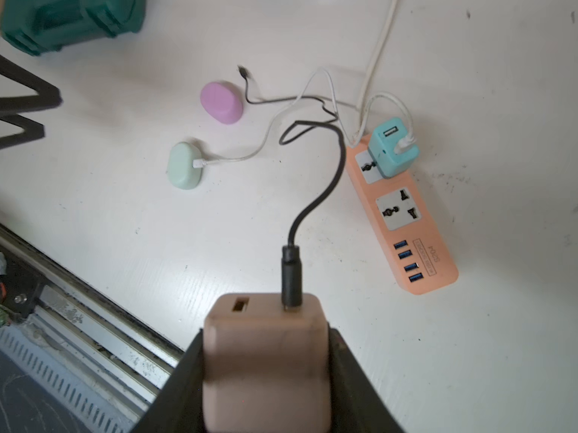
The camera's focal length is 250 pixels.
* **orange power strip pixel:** (403, 216)
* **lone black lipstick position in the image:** not found
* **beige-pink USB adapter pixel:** (266, 363)
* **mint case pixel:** (184, 165)
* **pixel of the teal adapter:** (392, 150)
